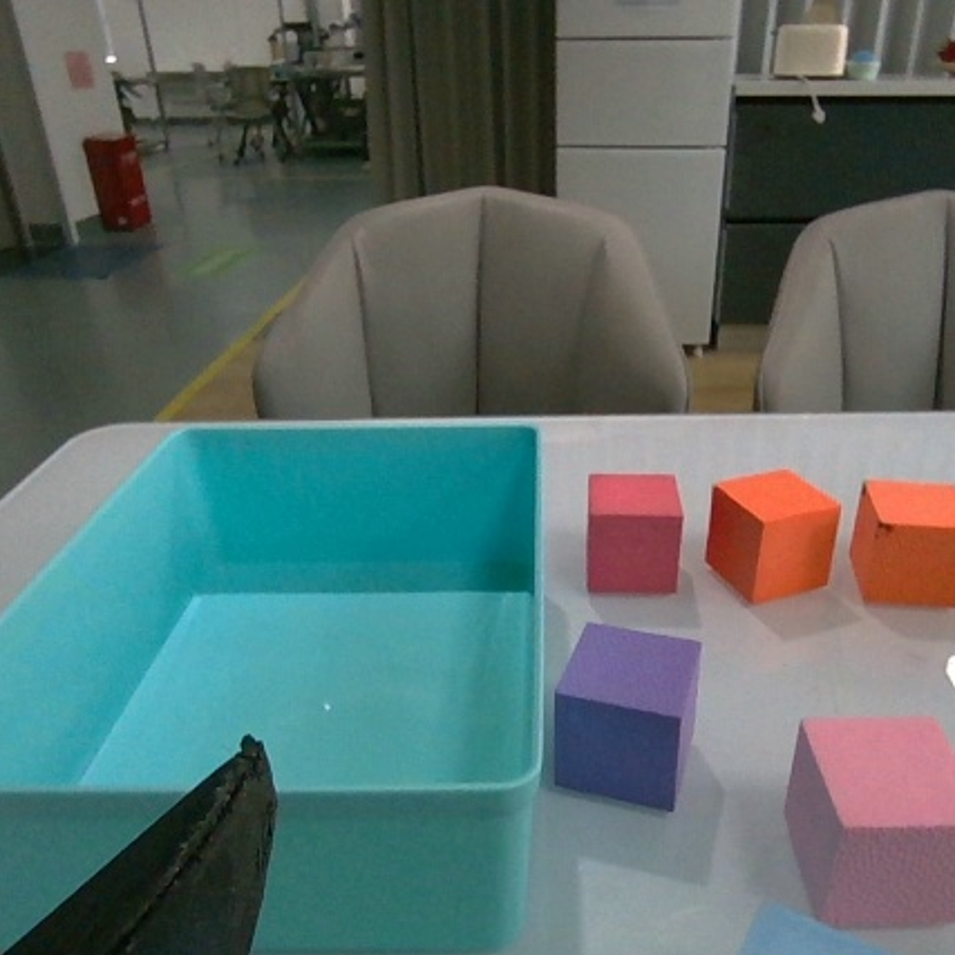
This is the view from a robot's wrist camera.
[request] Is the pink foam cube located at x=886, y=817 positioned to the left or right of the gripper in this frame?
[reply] right
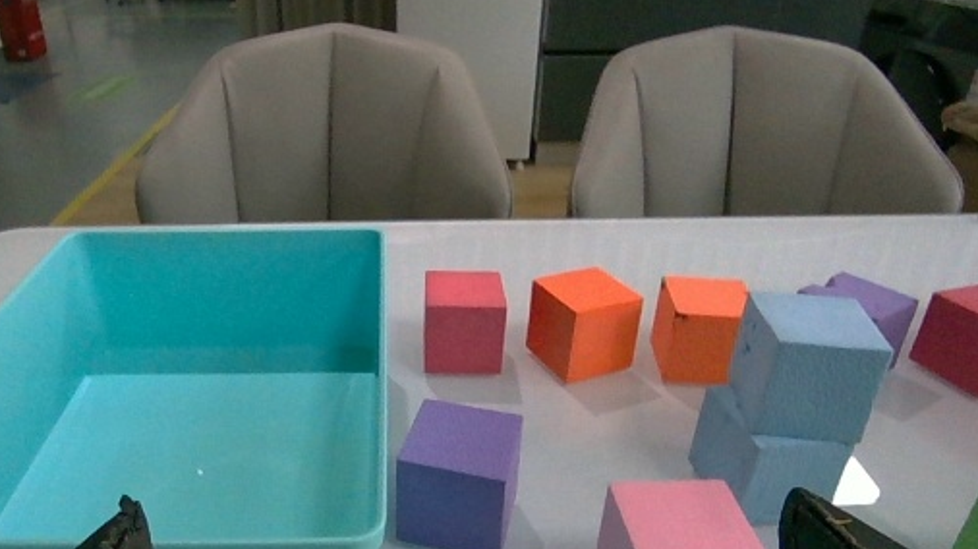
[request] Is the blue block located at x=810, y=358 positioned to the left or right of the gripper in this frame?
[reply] right
